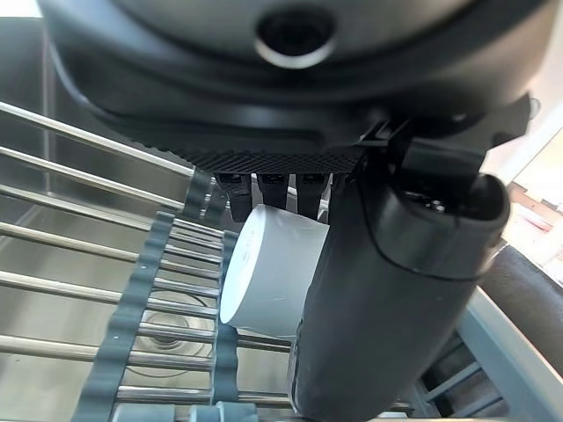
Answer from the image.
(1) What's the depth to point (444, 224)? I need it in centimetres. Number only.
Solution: 4.6
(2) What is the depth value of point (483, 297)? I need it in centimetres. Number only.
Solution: 17.3
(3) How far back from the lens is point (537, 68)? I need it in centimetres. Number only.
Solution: 4.7
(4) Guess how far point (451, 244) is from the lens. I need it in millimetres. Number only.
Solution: 47
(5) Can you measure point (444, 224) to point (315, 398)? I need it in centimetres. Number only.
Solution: 7.0
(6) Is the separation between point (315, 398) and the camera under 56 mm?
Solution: Nope.
